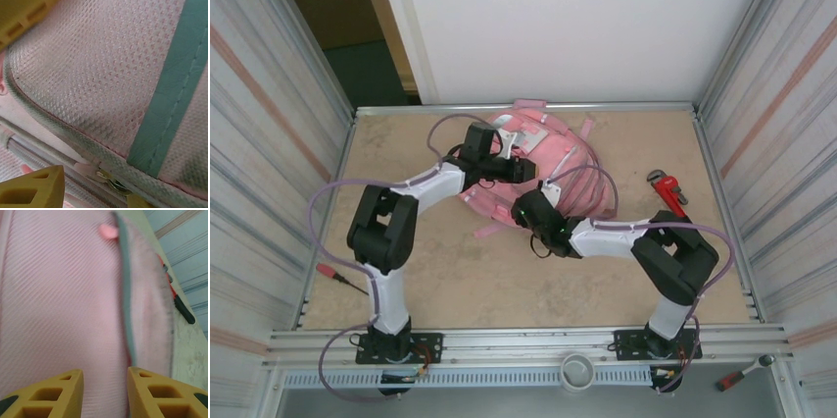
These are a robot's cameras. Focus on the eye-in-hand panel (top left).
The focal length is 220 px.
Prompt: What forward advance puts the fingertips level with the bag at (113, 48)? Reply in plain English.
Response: 1.1 centimetres from the fingertips.

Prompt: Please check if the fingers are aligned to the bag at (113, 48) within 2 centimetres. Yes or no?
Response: no

